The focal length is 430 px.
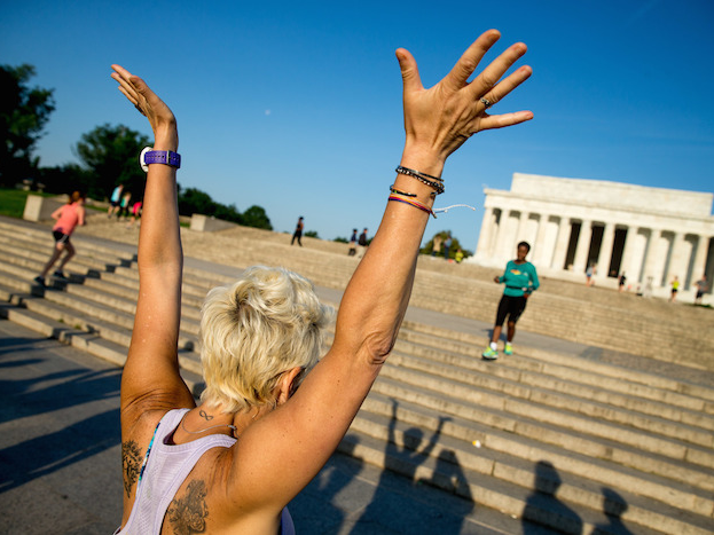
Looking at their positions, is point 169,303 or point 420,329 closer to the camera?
point 169,303

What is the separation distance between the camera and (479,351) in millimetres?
8009

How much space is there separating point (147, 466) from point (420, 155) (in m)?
1.15

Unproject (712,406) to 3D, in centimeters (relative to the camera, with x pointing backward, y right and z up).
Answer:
(-639, 534, -208)

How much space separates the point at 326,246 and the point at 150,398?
29.4 meters

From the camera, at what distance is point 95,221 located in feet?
72.1

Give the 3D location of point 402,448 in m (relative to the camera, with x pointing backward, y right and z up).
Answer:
(-5.24, 0.56, -2.19)

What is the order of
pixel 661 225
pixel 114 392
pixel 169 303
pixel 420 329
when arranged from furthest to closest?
pixel 661 225
pixel 420 329
pixel 114 392
pixel 169 303

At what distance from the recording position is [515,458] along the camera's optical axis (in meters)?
5.15

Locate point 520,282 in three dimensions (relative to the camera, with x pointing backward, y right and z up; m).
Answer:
(-7.44, 2.84, -0.26)

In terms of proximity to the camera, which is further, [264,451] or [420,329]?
[420,329]

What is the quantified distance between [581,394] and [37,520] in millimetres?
6744

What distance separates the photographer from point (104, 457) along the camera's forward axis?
13.6ft

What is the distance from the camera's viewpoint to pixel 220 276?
1111 cm

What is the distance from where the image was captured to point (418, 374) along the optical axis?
691 cm

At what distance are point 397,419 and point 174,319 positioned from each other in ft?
15.6

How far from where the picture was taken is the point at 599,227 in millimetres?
48981

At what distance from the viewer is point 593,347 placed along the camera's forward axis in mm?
12035

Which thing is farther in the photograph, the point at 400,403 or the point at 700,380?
the point at 700,380

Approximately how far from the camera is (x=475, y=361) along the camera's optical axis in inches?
290

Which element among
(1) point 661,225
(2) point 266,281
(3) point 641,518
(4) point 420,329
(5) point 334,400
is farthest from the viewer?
(1) point 661,225

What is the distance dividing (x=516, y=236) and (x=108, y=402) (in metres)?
44.6

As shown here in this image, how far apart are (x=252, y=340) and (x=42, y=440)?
14.0 feet
